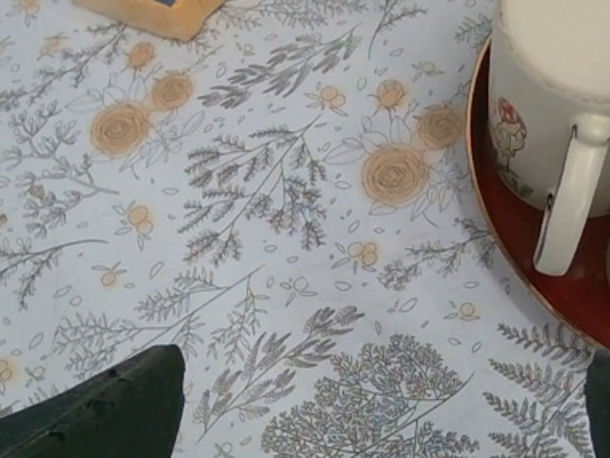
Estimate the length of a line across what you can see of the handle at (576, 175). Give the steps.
True size: about 7.4 cm
Edges: (546, 274), (595, 115)
Apparent size = sqrt((595 - 546)^2 + (274 - 115)^2) = 166 px
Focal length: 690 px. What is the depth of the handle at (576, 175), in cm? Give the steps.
Depth = focal length * true size / apparent size = 690 * 7.4 / 166 = 30.8 cm
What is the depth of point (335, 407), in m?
0.364
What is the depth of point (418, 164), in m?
0.407
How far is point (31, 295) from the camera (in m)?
0.407
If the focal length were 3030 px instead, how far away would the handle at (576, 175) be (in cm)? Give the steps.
Depth = focal length * true size / apparent size = 3030 * 7.4 / 166 = 135.1 cm
